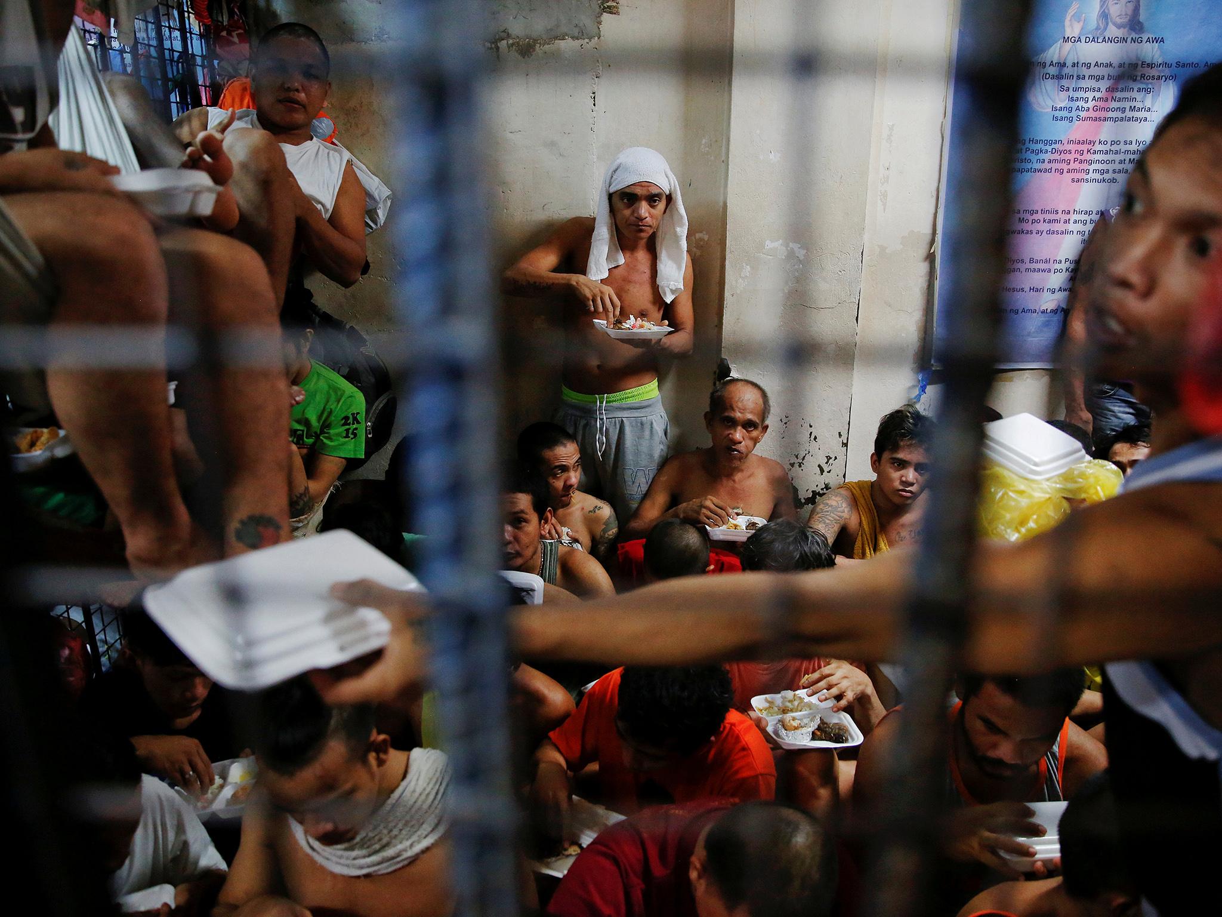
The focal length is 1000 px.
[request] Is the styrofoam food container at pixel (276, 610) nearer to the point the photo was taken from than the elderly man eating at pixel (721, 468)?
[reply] Yes.
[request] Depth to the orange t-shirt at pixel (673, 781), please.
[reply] Around 1853 millimeters.
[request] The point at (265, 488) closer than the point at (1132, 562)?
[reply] No.
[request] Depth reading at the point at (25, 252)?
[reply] Around 997 millimeters.
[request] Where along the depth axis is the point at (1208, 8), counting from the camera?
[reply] Around 1698 millimeters.
